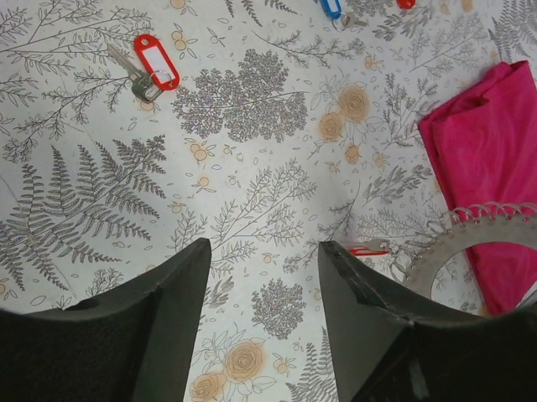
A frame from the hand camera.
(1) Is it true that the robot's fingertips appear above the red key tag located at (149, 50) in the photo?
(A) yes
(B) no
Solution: (B) no
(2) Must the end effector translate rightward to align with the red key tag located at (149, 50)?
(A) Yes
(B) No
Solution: (B) No
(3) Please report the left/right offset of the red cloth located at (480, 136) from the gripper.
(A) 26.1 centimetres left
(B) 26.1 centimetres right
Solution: (B) 26.1 centimetres right
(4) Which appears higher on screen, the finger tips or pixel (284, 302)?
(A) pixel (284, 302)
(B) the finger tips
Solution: (B) the finger tips
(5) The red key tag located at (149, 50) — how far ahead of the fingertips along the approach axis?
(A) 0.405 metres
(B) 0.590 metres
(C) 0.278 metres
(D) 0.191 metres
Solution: (D) 0.191 metres
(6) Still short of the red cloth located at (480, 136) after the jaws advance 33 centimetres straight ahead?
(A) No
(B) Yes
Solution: (A) No
